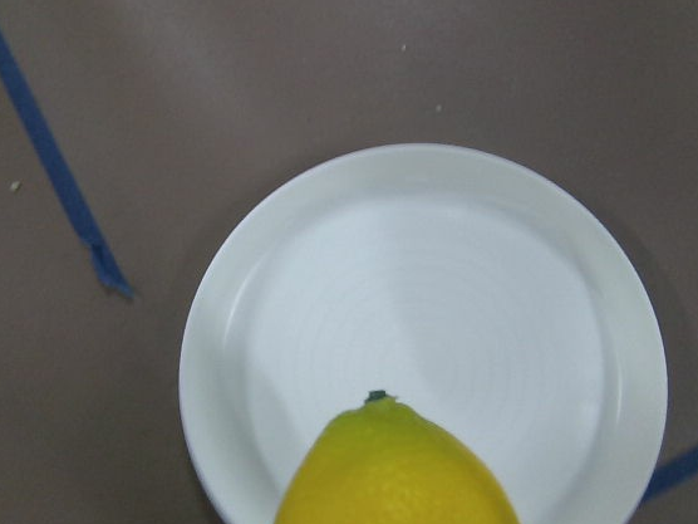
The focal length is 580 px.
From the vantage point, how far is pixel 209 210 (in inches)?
9.72

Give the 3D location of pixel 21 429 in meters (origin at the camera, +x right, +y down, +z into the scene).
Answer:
(-0.131, 0.067, 0.234)

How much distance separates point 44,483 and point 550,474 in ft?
0.64

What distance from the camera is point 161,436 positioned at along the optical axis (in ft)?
0.76

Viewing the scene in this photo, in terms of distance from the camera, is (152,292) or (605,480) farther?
(152,292)

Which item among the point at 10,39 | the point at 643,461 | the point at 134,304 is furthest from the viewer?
the point at 10,39

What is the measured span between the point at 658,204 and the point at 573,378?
0.276 feet

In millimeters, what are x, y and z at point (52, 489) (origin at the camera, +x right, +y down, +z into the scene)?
(-117, 89, 230)

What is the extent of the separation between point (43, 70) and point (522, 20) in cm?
21.4

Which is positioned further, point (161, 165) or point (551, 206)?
point (161, 165)

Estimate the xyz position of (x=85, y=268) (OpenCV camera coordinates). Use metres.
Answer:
(-0.109, 0.003, 0.243)

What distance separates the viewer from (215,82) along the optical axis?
0.26m

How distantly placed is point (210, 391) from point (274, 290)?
0.04 meters

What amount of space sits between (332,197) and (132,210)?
0.09 metres

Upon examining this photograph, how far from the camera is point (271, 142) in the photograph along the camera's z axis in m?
0.25

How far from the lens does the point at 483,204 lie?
0.23 meters

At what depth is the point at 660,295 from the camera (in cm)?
23.6

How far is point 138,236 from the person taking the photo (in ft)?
0.81

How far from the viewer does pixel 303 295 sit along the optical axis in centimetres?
23.3

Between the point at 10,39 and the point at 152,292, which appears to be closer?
the point at 152,292

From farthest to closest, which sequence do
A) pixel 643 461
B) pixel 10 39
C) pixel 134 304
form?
pixel 10 39 → pixel 134 304 → pixel 643 461

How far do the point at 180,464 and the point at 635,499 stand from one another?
0.17 metres

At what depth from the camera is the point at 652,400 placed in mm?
217
